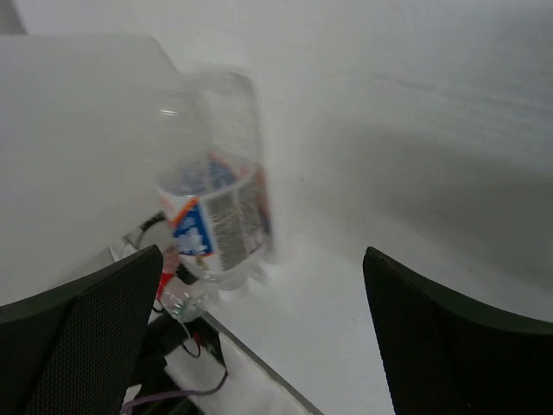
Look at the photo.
Prompt: Which of the two, pixel (350, 44) or pixel (197, 242), is further from the camera?
Response: Pixel (197, 242), I'd say.

Prompt: How far from the camera would you say pixel (460, 213) is?
Response: Roughly 0.170m from the viewpoint.

Prompt: What is the distance between the camera and pixel (444, 130)?
Response: The depth is 0.156m.

Prompt: quick check: pixel (457, 179) or pixel (263, 308) closer to cam?
Response: Pixel (457, 179) is the nearer one.

Prompt: Distance of pixel (468, 275) from the lens?
Response: Roughly 0.183m.

Prompt: Distance between pixel (444, 130) and pixel (460, 213) please
Response: I'd say 0.044m.

Prompt: How much is the distance from pixel (457, 179) to pixel (197, 242)?
Response: Approximately 0.179m.

Prompt: What's the distance between pixel (263, 308) and pixel (468, 275)?
Response: Around 0.241m, point to point.

